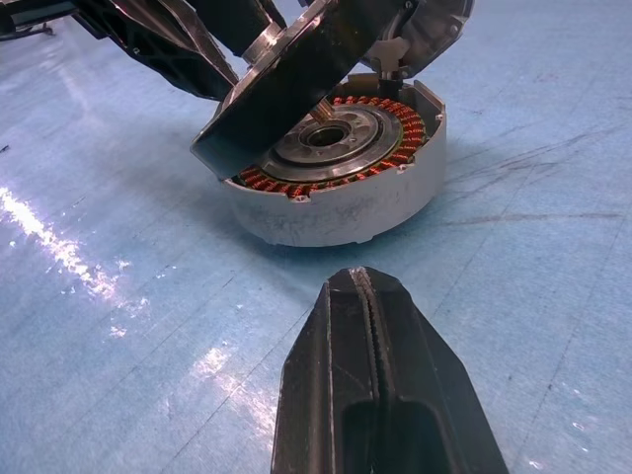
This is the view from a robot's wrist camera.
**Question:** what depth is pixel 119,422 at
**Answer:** 121 mm

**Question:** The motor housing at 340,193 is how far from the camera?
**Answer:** 128 mm

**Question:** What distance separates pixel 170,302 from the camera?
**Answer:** 154 mm

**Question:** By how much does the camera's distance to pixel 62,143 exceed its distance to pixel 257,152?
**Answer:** 189 mm

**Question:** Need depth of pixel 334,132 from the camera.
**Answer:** 166 mm

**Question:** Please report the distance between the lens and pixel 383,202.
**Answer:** 132 mm

